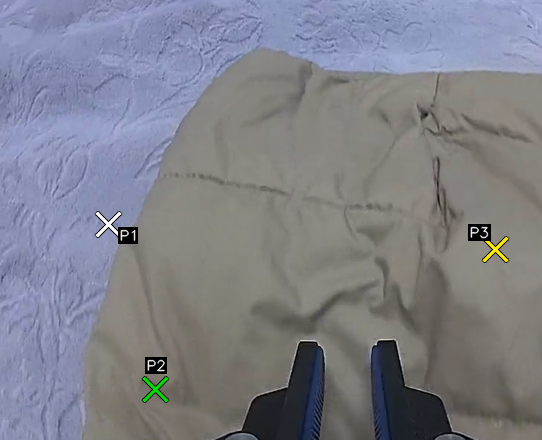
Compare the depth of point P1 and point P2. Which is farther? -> point P1
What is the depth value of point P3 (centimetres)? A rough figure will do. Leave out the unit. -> 13
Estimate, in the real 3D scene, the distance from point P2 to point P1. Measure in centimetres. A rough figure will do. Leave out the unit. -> 9
